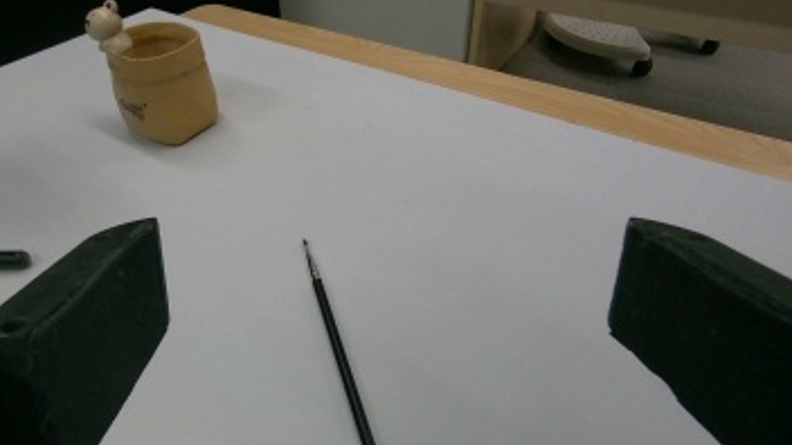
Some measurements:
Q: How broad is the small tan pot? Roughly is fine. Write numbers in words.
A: eight centimetres
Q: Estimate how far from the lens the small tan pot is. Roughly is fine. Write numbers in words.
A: thirty-seven centimetres
